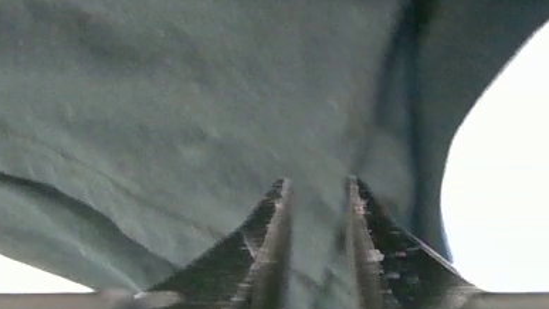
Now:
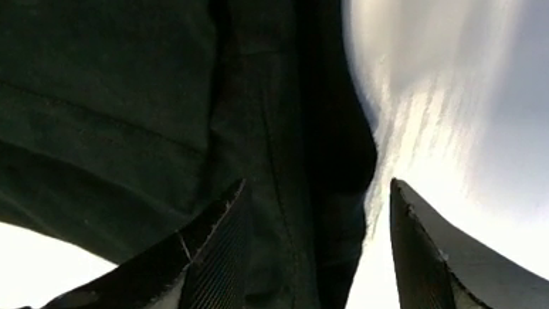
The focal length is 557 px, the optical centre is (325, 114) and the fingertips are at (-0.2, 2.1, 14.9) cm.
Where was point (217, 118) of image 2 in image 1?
[335, 262]
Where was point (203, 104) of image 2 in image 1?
[327, 251]
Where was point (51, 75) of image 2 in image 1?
[201, 209]
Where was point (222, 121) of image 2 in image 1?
[338, 264]
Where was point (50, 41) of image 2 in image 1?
[204, 185]
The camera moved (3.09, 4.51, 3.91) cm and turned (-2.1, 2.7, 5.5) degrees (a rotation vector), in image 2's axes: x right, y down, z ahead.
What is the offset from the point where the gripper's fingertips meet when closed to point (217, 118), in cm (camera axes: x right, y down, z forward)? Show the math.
Match in image 1: (335, 262)
Lens distortion: small
With the camera's turn undone = (335, 262) rotated by (2.1, -2.7, -5.5) degrees = (322, 240)
Shift in y = 240 - 118 = 122 px
Pixels from centre = 240 - 114 = 126 px
Depth = (focal length × move down - pixels from centre × move ahead) / shift = (557 × 4.51 - 126 × 3.91) / 122 = (2512.07 - 492.66) / 122 = 2019.41 / 122 = 16.6 cm
Right of the camera = (x - centre x) × depth / focal length = (217 - 325) × 16.6 / 557 = -3.2 cm
Down from the camera = (y - centre y) × depth / focal length = (118 - 114) × 16.6 / 557 = 0.1 cm
Offset = (right, down, depth) - fingertips = (-3.2, 0.1, 16.6) - (-0.2, 2.1, 14.9) = (-3.0, -2.0, 1.7) cm
Is that point where the fingertips would close? no
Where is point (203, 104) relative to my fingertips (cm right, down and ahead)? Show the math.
Match in image 1: (327, 251)
Lens distortion: small
With the camera's turn undone = (327, 251) rotated by (2.1, -2.7, -5.5) degrees = (313, 230)
Shift in y = 230 - 104 = 126 px
Pixels from centre = 230 - 114 = 116 px
Depth = (focal length × move down - pixels from centre × move ahead) / shift = (557 × 4.51 - 116 × 3.91) / 126 = (2512.07 - 453.56) / 126 = 2058.51 / 126 = 16.3 cm
Right of the camera = (x - centre x) × depth / focal length = (203 - 325) × 16.3 / 557 = -3.6 cm
Down from the camera = (y - centre y) × depth / focal length = (104 - 114) × 16.3 / 557 = -0.3 cm
Offset = (right, down, depth) - fingertips = (-3.6, -0.3, 16.3) - (-0.2, 2.1, 14.9) = (-3.4, -2.4, 1.4) cm
Is that point where the fingertips would close? no
